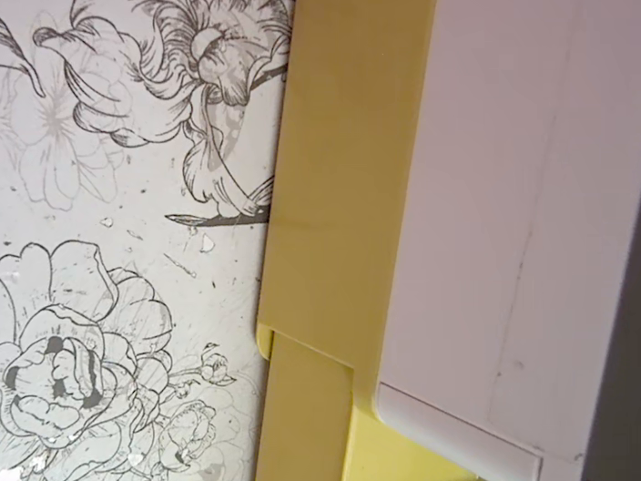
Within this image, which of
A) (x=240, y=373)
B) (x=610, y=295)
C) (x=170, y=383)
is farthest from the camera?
(x=240, y=373)

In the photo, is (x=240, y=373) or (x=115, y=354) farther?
(x=240, y=373)

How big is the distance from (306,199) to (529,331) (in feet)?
0.340

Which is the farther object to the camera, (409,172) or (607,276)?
(409,172)

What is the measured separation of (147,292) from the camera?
0.795ft

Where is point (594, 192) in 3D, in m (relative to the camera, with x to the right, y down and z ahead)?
(0.068, -0.011, 0.178)

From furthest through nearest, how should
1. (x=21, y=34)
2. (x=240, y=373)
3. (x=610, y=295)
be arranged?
(x=240, y=373) → (x=21, y=34) → (x=610, y=295)

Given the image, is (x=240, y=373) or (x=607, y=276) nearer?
(x=607, y=276)

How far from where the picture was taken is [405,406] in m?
0.217

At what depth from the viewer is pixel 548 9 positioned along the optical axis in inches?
7.45

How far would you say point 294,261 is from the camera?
0.261 metres

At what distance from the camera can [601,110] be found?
17.8cm

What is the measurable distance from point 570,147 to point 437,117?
0.044 m

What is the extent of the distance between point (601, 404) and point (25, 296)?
7.16 inches

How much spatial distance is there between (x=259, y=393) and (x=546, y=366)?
0.477 feet

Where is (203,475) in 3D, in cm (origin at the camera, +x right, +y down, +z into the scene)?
(-5.6, 10.3, 27.7)

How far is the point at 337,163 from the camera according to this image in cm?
24.6

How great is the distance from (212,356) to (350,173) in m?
0.097

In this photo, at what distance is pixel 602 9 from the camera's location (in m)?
0.180

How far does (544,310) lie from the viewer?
18.5cm

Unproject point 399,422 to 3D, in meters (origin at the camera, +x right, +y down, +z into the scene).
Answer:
(0.025, 0.059, 0.220)

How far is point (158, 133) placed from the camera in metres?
0.235

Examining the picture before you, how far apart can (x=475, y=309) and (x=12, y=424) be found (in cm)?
16.7
